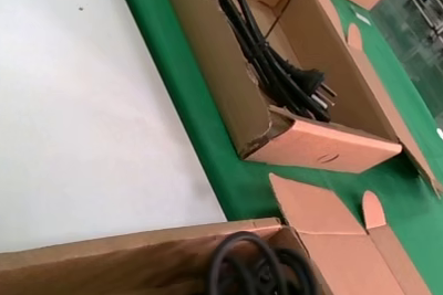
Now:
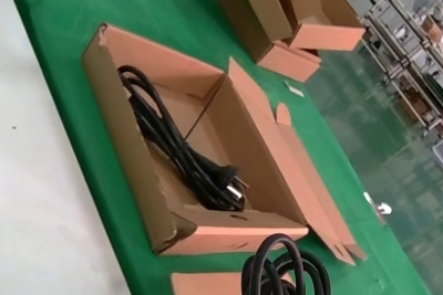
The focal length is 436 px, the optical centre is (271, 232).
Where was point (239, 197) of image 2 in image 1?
[325, 107]
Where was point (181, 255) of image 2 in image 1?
[266, 164]
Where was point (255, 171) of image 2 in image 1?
[336, 86]
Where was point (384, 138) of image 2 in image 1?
[430, 98]
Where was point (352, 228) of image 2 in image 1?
[428, 165]
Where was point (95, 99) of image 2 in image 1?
out of view
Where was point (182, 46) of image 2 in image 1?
out of view
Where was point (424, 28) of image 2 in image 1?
out of view
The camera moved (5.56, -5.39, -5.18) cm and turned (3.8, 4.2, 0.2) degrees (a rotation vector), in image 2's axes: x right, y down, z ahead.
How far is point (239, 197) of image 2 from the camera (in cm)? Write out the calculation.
In image 1: (325, 107)
Lens distortion: small
With the camera's turn undone = (325, 107) rotated by (-3.8, -4.2, -0.2) degrees = (292, 138)
Disparity in y = 138 − 197 = -59 px
Pixels from centre = 138 − 232 = -94 px
Depth = (focal length × move down − pixels from centre × move ahead) ÷ disparity = (436 × (-5.39) − (-94) × (-5.18)) ÷ (-59) = (-2350.04 − 486.92) ÷ (-59) = -2836.96 ÷ (-59) = 48.1 cm
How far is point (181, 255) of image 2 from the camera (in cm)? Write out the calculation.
In image 1: (266, 164)
Lens distortion: small
With the camera's turn undone = (266, 164) rotated by (-3.8, -4.2, -0.2) degrees = (234, 193)
Disparity in y = 193 − 255 = -62 px
Pixels from centre = 193 − 232 = -39 px
Depth = (focal length × move down − pixels from centre × move ahead) ÷ disparity = (436 × (-5.39) − (-39) × (-5.18)) ÷ (-62) = (-2350.04 − 202.02) ÷ (-62) = -2552.06 ÷ (-62) = 41.2 cm
